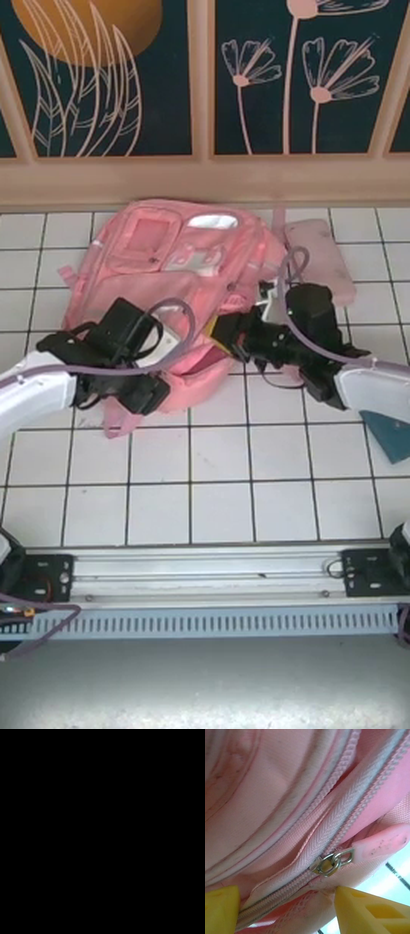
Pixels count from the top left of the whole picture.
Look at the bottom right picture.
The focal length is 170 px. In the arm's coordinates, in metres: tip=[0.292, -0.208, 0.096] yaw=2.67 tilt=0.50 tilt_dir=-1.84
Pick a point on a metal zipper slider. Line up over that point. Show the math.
Metal zipper slider: pixel (330, 862)
Where the gripper would land: (287, 894)
Gap right in the image ≈ 0.023 m
Gap up in the image ≈ 0.019 m
Image right, in the arm's axes = (cos(yaw), sin(yaw)) = (cos(2.67), sin(2.67)) = (-0.891, 0.454)
Image up, in the arm's axes = (-sin(yaw), cos(yaw)) = (-0.454, -0.891)
Move = gap right * image right + gap up * image up = 0.023 * (-0.891, 0.454) + 0.019 * (-0.454, -0.891) = (-0.029, -0.006) m
Goal = tip + move = (0.292, -0.208) + (-0.029, -0.006) = (0.263, -0.214) m
Distance to move = sqrt((-0.029)^2 + (-0.006)^2) = 0.030 m
Lined up before the move (within 0.02 m)? 0.030 >= 0.02, so no
